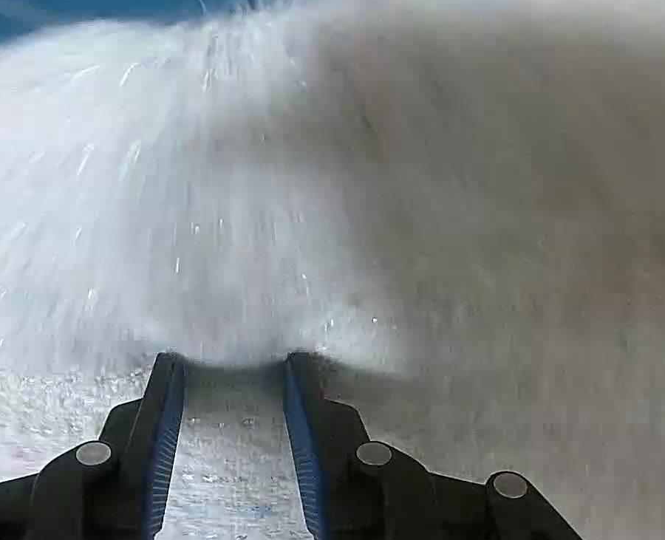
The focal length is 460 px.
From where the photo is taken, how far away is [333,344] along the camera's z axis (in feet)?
0.393

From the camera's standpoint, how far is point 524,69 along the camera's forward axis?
0.117 meters

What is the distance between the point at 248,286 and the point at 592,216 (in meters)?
0.105

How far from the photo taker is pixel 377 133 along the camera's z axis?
0.385 ft

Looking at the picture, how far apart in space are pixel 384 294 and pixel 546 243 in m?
0.052

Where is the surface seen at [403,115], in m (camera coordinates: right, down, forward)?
(0.020, -0.041, 0.117)

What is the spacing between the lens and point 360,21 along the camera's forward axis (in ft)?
0.374

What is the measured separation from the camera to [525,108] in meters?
0.118

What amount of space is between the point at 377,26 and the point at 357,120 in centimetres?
2.9

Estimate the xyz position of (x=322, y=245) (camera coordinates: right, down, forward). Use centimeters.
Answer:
(-0.3, -0.6, 11.7)

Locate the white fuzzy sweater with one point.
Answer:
[458, 193]

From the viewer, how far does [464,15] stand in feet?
0.374

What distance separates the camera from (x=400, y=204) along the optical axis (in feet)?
0.389

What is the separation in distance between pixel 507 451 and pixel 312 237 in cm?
9.2

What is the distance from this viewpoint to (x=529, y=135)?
4.69 inches
